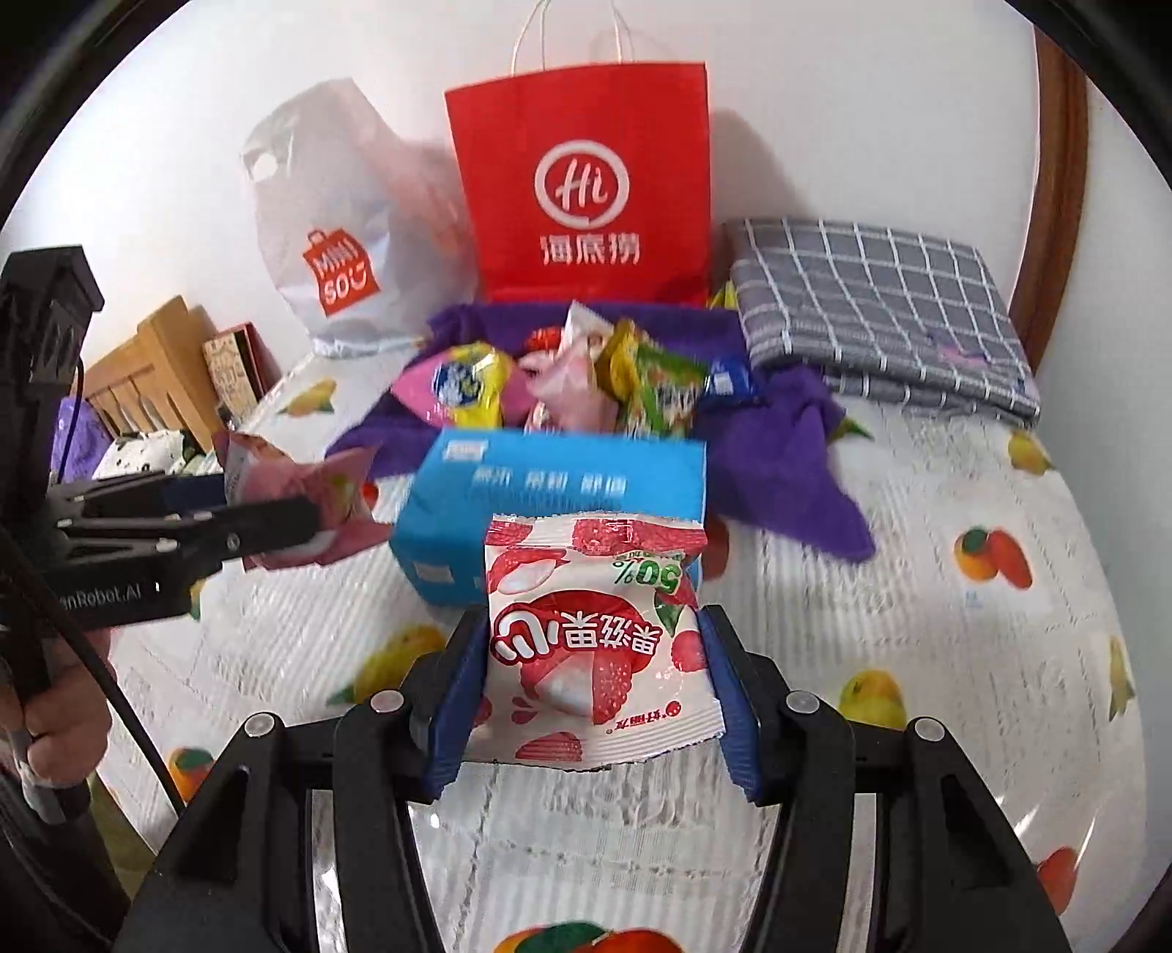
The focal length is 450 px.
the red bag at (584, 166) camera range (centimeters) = 31.3
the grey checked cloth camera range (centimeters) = 34.4
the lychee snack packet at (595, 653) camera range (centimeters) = 10.4
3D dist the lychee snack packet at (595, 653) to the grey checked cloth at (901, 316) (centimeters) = 44.3
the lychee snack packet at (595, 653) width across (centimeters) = 5.2
